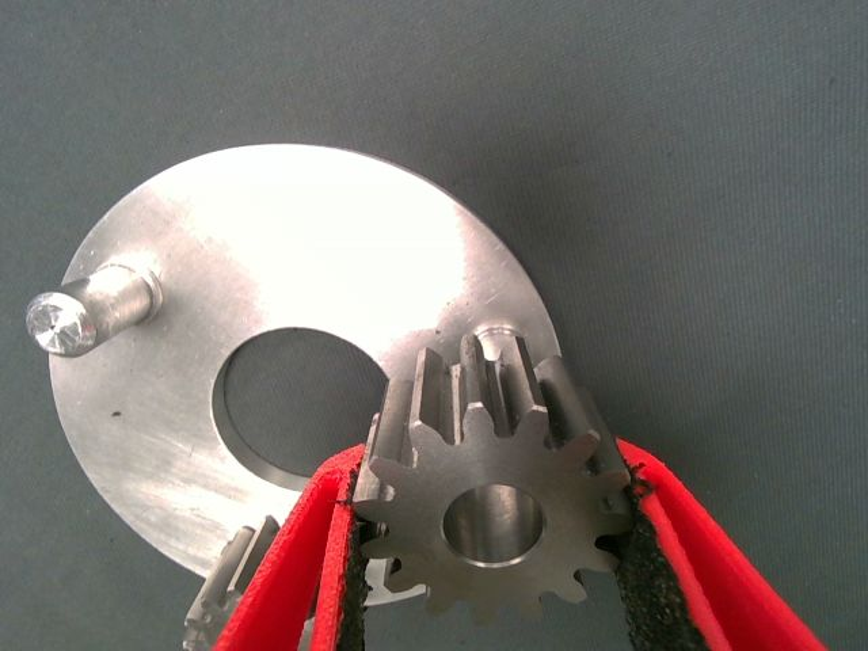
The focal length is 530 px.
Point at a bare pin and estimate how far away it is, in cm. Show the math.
Location: (88, 309)
Endpoints: (33, 336), (158, 283)
Apparent size = √((158 − 33)² + (336 − 283)²) = 136 px
Physical size ≈ 2.7 cm
Depth = focal length × physical size / apparent size = 530 × 2.7 / 136 = 10.5 cm
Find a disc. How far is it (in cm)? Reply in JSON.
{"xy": [271, 259], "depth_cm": 11.8}
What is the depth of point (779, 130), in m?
0.112
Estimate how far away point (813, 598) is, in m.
0.155
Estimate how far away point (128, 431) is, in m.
0.137
